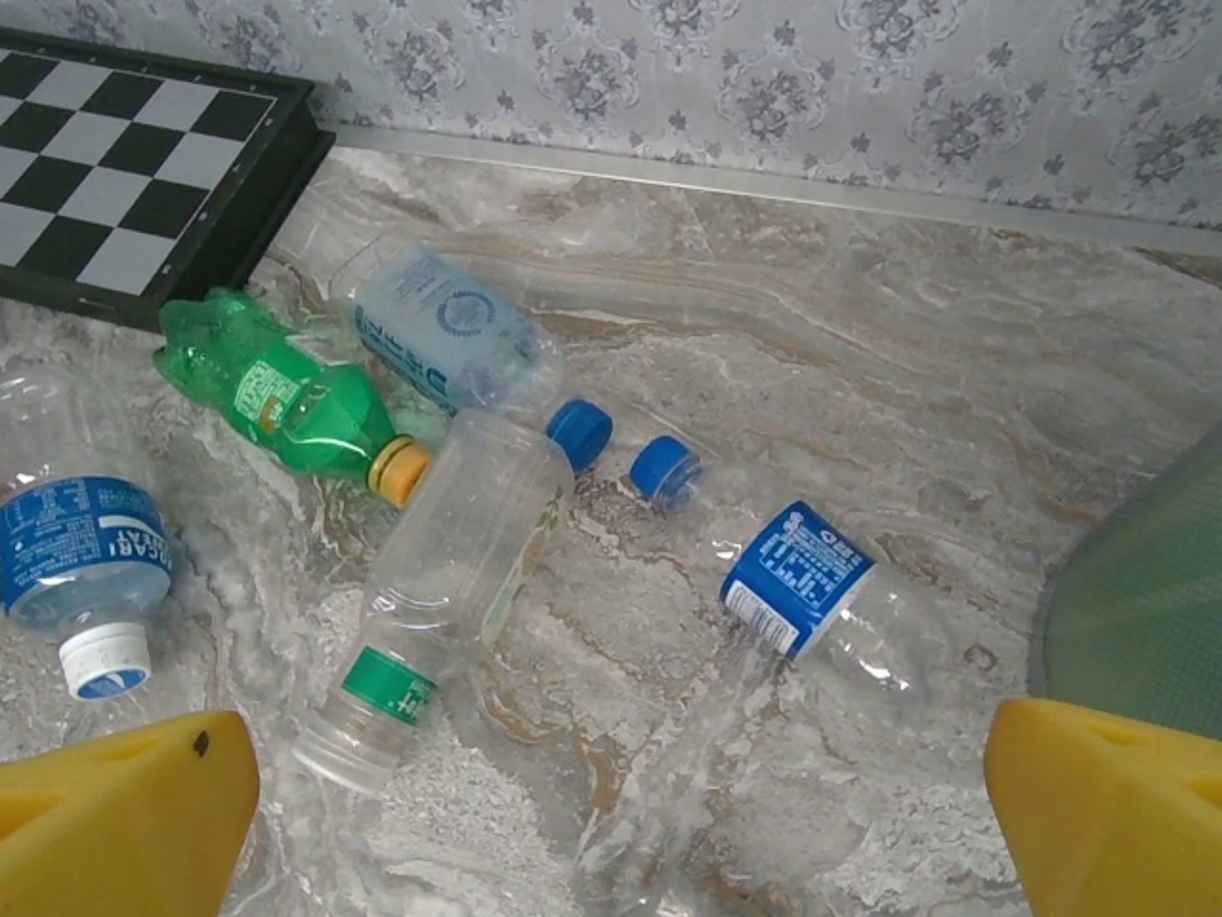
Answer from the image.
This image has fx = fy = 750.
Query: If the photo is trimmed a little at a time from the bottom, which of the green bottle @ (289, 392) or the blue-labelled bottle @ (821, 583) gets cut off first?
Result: the blue-labelled bottle
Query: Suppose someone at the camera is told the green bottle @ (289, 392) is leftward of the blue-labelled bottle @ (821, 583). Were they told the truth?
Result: yes
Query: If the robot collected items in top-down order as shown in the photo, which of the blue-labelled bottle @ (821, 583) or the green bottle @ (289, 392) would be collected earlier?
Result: the green bottle
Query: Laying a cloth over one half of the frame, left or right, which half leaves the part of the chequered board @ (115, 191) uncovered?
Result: right
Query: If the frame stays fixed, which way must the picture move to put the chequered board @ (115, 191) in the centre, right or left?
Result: right
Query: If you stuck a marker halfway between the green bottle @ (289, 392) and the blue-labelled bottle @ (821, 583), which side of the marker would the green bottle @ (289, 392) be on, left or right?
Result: left
